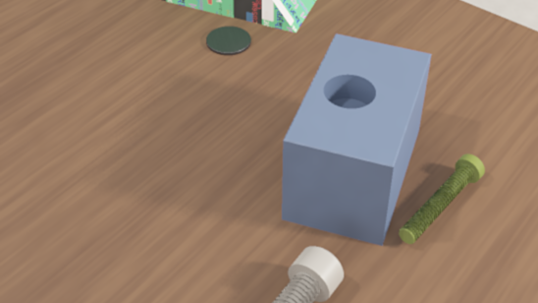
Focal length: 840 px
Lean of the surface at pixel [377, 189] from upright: 0°
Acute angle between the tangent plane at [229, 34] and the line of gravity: 90°
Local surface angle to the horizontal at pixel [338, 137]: 0°
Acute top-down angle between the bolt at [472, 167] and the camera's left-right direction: 49°
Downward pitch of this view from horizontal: 44°
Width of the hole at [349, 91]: 22 mm
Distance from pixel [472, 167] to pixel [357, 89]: 62 mm
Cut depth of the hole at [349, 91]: 13 mm
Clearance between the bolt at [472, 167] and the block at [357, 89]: 5 mm
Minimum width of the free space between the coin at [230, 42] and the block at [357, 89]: 63 mm
